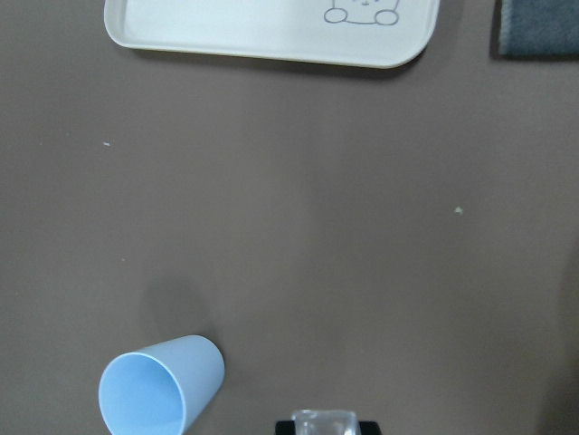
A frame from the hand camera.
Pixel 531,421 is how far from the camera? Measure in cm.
Approximately 29.8 cm
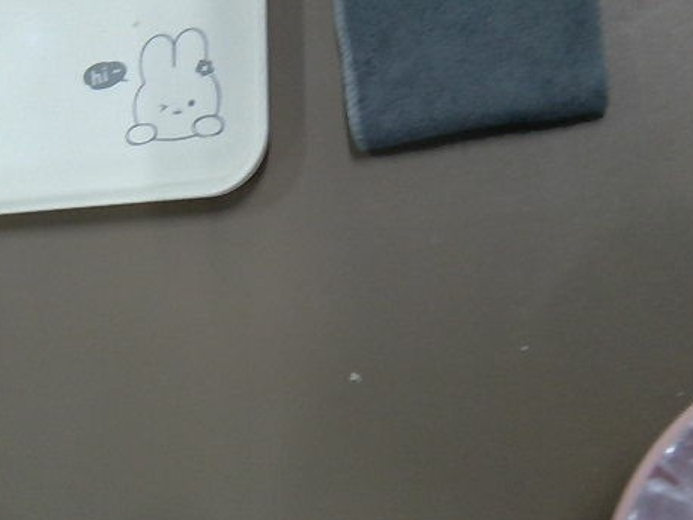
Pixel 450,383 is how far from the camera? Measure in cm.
Approximately 34.5 cm
